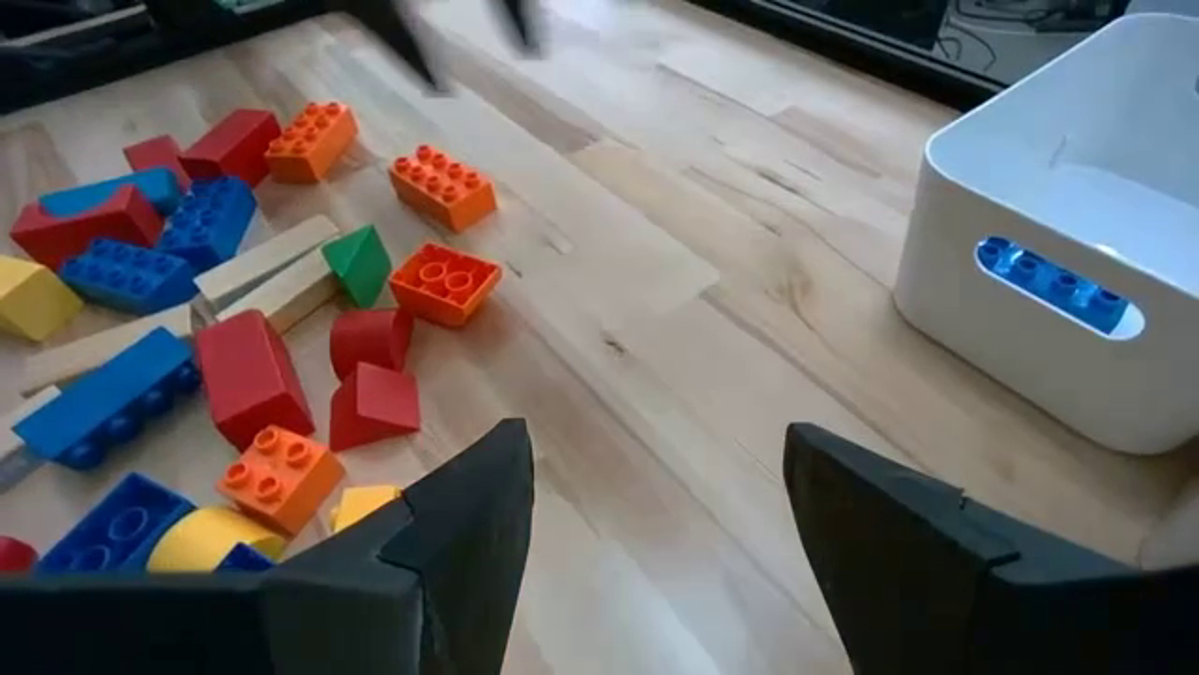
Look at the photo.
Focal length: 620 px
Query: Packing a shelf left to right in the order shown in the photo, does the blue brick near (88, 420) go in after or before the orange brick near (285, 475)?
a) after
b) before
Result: b
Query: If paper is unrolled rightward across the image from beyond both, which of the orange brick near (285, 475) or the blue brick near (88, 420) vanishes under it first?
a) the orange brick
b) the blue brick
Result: b
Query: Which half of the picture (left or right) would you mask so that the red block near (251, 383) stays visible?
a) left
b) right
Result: b
